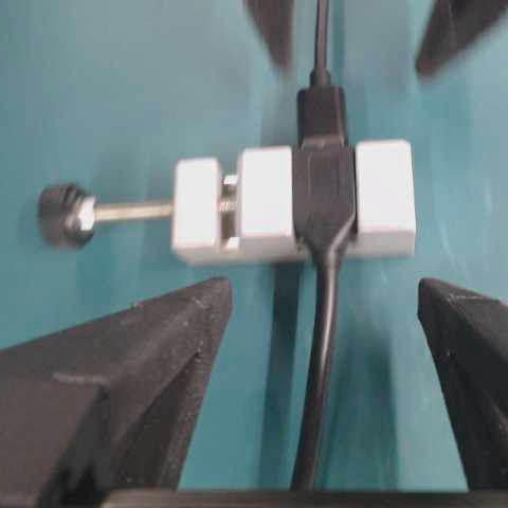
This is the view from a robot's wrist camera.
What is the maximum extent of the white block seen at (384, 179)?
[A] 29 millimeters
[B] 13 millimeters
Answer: A
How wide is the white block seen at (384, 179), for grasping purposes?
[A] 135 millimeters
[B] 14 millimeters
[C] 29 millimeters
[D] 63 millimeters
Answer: B
